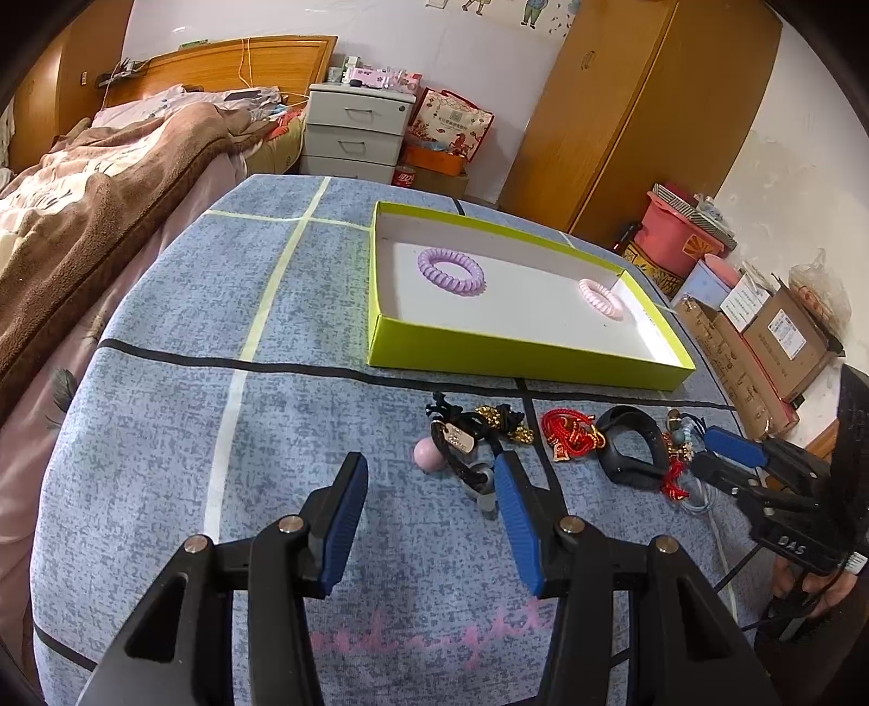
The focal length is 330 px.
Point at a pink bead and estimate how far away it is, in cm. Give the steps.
Position in the image: (427, 456)
Endpoints: (418, 442), (435, 470)
Size in pixels = √((435 − 418)² + (470 − 442)²) = 33 px
Real size ≈ 1.5 cm
Distance = focal length × real size / size in pixels = 330 × 1.5 / 33 = 15.0 cm
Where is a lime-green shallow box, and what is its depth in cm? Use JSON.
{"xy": [532, 327], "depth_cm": 23.8}
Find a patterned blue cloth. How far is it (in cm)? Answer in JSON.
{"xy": [164, 449], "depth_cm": 10.8}
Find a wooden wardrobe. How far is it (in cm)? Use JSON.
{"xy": [602, 116], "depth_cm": 76.8}
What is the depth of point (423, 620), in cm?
10.3
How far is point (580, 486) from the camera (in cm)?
15.9
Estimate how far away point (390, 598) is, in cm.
10.6
